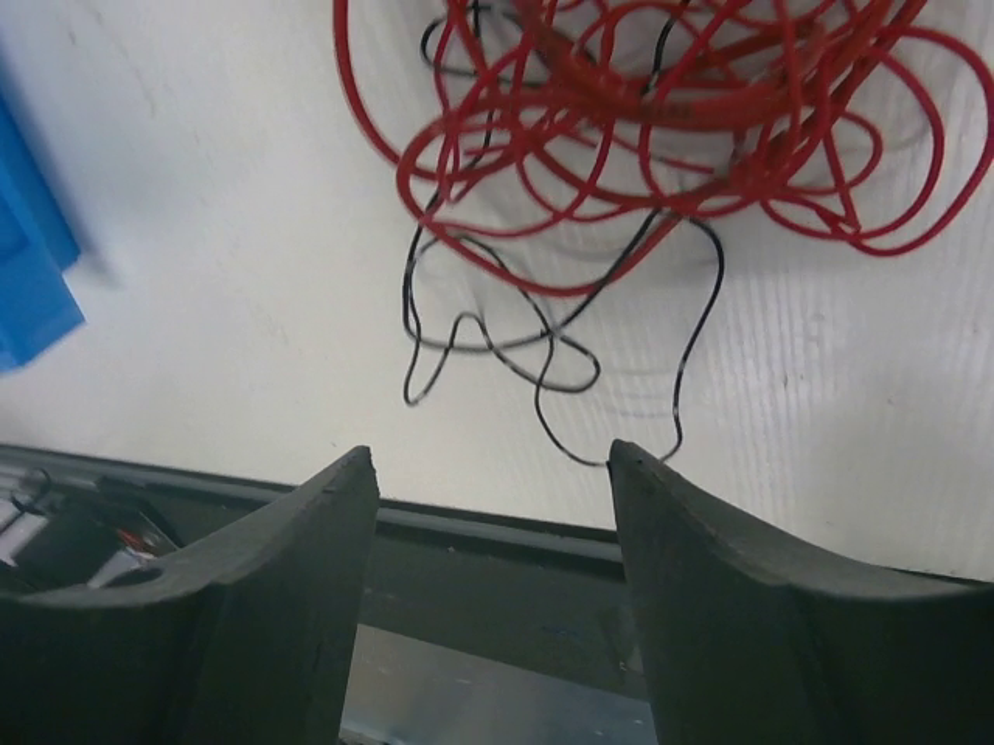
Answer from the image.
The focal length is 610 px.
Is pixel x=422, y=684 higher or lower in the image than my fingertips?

Lower

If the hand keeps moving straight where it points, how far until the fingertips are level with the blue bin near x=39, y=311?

Approximately 9.4 centimetres

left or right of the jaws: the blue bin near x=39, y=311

Left

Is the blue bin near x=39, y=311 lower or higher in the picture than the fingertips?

Higher

